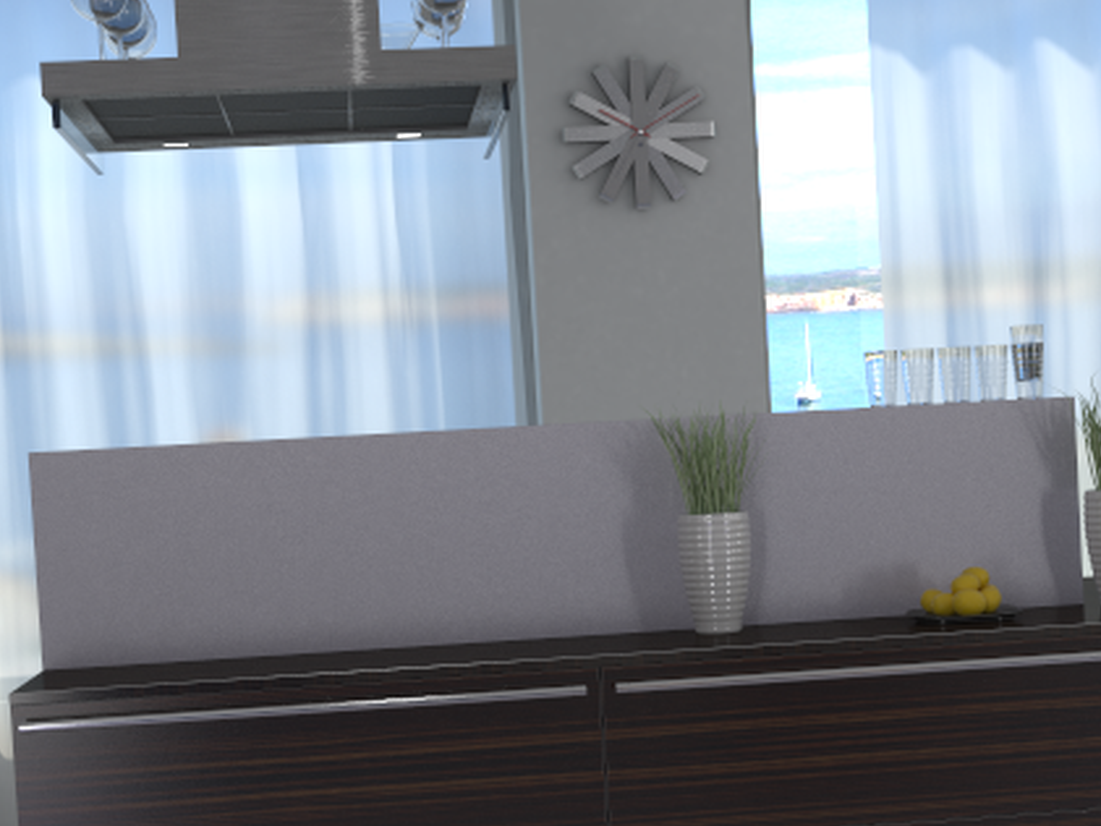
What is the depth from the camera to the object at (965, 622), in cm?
474.5
